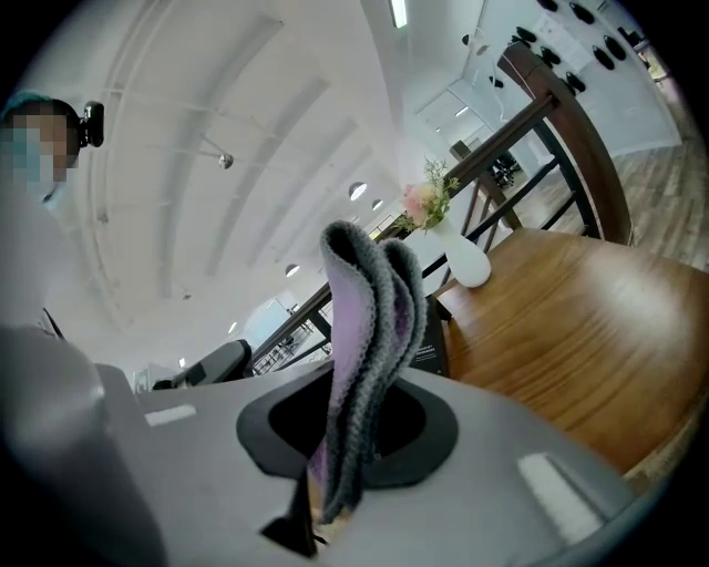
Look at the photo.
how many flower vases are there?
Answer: One
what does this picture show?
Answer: A wide-angle gripper view of a folded cloth held up beside a wooden table in a bright, white-walled indoor space.
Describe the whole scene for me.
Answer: A folded grey and purple cloth stands upright at a grey gripper, seen through a fisheye lens. To the right is a shiny brown wooden surface with a white vase of flowers and a dark railing behind it. A person wearing a face mask is at the left edge, under a high white ceiling.
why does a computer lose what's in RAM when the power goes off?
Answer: Ordinary RAM is volatile, so it needs constant power to hold its data.
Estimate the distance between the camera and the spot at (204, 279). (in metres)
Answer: 4.50m.
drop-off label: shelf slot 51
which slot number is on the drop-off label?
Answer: Slot 51
